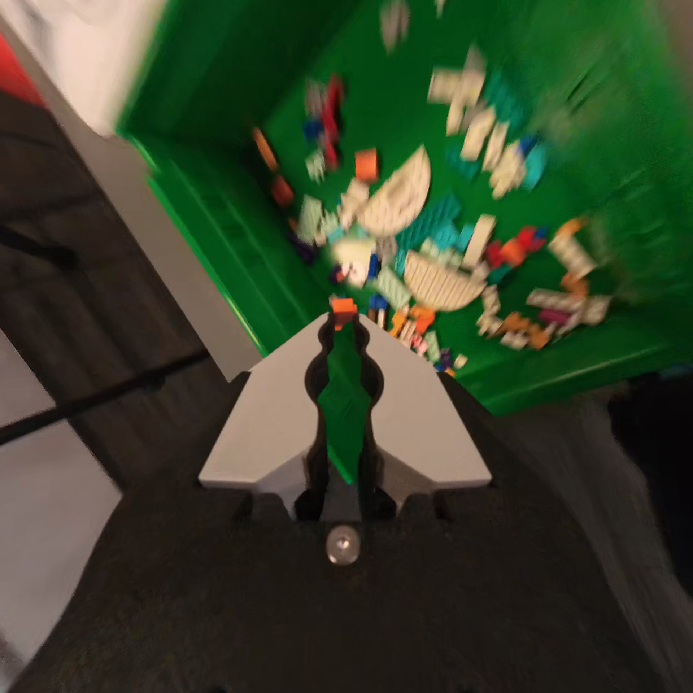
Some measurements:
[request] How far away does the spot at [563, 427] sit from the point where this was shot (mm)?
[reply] 879 mm
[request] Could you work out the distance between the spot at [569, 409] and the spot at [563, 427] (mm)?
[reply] 68 mm
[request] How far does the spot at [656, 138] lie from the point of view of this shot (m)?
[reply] 0.102 m
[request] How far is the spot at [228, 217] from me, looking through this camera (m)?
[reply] 0.217 m
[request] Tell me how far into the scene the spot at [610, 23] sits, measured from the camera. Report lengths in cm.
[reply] 9.8 cm
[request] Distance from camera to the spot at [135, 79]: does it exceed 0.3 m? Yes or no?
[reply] no
